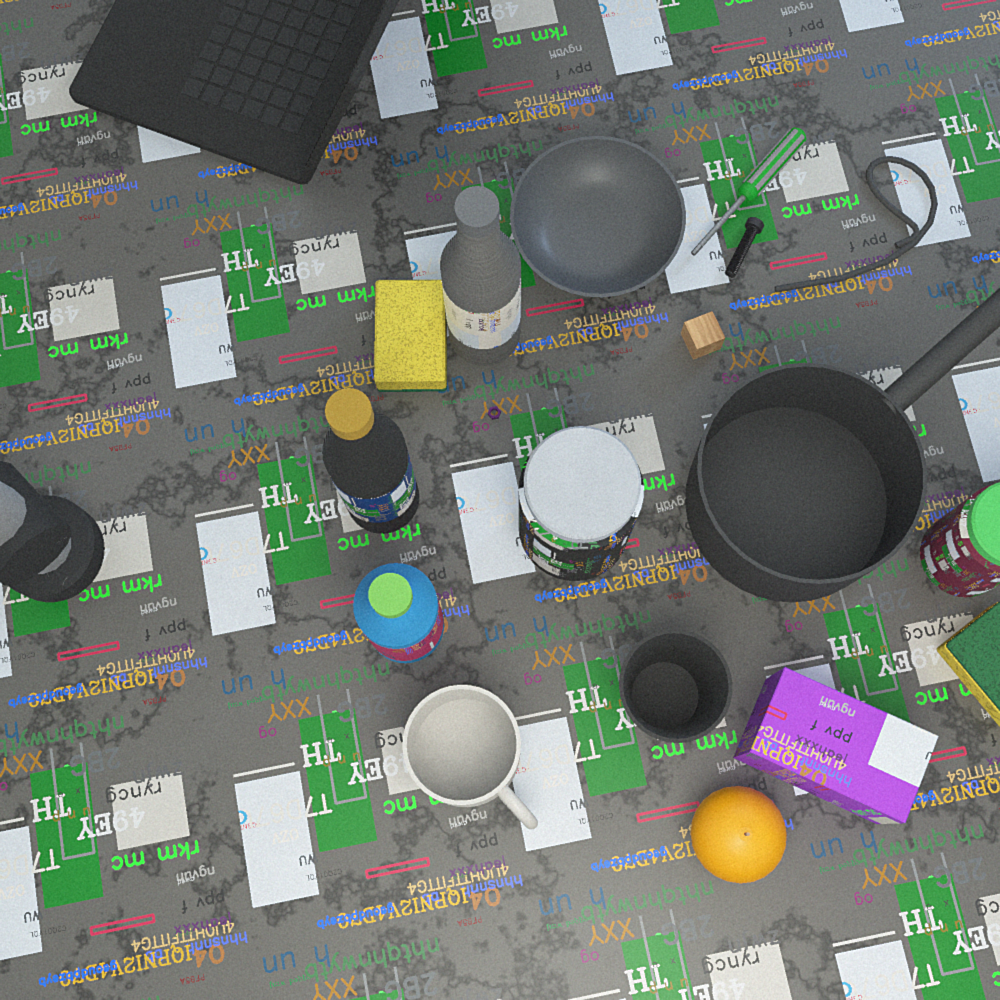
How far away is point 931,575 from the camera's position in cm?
104.9

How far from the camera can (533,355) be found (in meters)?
1.114

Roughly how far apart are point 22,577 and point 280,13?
551 millimetres

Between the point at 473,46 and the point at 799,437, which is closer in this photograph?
the point at 799,437

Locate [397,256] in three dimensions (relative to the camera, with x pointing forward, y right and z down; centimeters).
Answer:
(113.7, -8.7, -20.8)

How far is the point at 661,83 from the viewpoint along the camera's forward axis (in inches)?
46.24

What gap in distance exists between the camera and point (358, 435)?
2.849 ft

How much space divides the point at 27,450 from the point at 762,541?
605 millimetres

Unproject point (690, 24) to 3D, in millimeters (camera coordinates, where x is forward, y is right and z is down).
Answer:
(1188, 170, -424)

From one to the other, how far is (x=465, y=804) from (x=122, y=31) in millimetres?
740

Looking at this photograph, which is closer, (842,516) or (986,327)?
(986,327)

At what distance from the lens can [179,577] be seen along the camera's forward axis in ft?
3.514

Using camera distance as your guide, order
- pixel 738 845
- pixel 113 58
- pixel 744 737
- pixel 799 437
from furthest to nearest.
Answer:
pixel 113 58, pixel 799 437, pixel 744 737, pixel 738 845

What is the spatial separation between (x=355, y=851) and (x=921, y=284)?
0.657 meters

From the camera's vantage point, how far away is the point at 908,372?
100.6cm

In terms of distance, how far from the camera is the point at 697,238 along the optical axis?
1.138m

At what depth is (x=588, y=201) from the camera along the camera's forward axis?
45.00 inches
